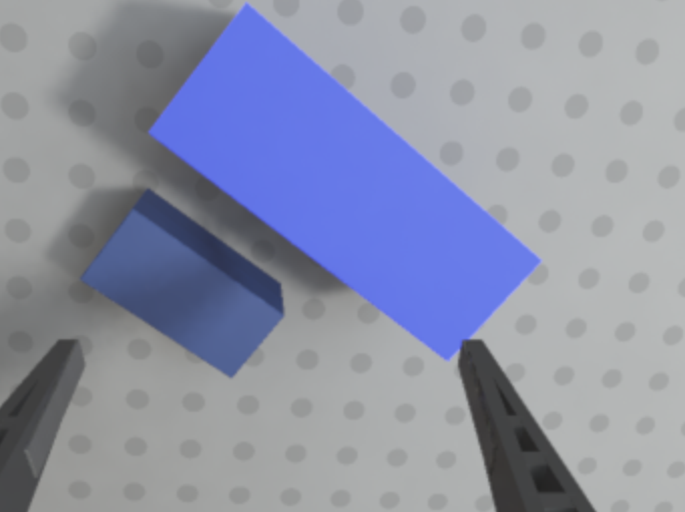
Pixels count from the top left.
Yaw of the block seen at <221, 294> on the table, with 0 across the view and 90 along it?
40°

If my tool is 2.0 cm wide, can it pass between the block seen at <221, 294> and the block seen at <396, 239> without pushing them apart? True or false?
true

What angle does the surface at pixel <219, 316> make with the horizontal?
0°

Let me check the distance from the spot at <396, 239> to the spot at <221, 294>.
7.7 cm

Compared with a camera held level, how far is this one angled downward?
71°

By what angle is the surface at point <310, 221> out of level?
0°

